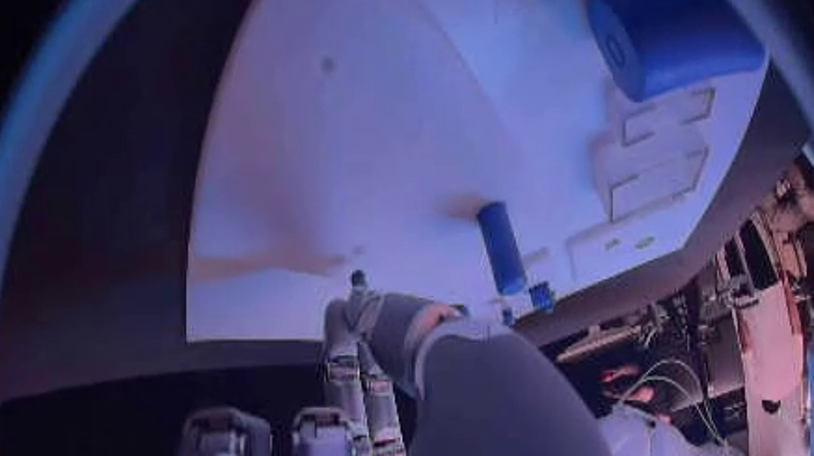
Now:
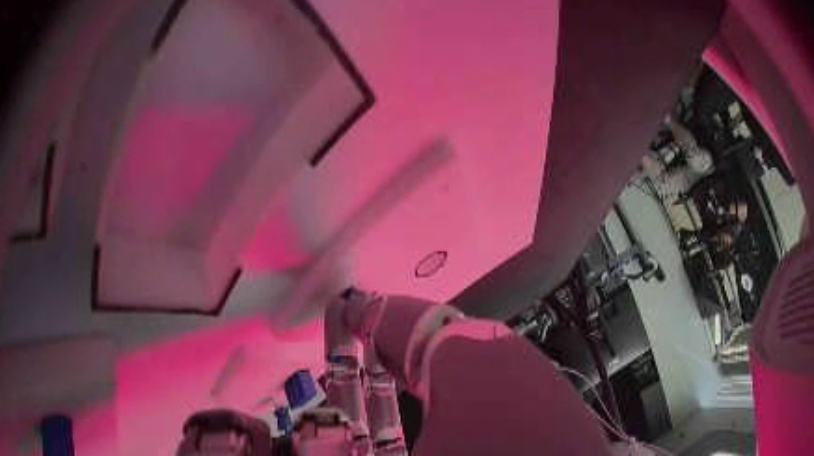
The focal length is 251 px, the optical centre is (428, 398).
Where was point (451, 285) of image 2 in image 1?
[634, 260]
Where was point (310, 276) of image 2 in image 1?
[609, 223]
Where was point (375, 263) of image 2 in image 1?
[629, 230]
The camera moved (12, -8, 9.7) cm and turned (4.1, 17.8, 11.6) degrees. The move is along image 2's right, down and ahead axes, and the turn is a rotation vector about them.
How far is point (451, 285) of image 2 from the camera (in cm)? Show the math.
In image 1: (634, 260)
Lens distortion: too large to triangulate
Depth by eye ≈ 20.4 cm
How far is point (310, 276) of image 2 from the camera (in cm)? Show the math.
In image 1: (609, 223)
Lens distortion: too large to triangulate
Depth by eye ≈ 9.9 cm
